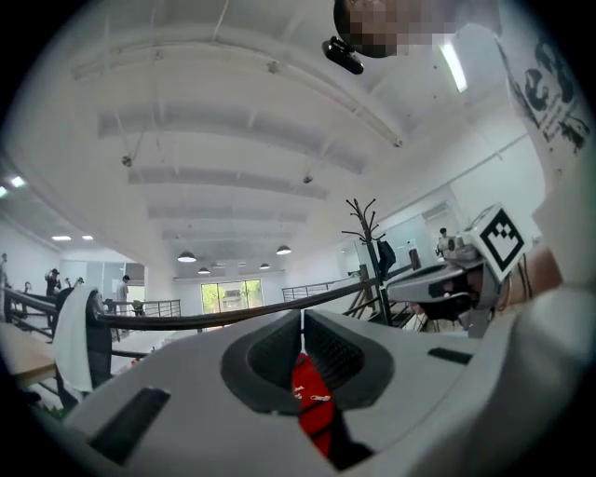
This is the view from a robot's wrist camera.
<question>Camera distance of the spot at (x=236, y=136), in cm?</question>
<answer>196.1</answer>
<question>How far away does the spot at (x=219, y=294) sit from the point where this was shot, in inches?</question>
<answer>280.4</answer>
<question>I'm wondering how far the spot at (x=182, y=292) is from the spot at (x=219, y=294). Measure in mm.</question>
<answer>2066</answer>
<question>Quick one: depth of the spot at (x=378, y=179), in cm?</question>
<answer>313.0</answer>
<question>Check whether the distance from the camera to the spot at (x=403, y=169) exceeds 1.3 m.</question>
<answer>yes</answer>
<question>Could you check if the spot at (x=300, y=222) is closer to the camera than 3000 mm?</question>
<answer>no</answer>
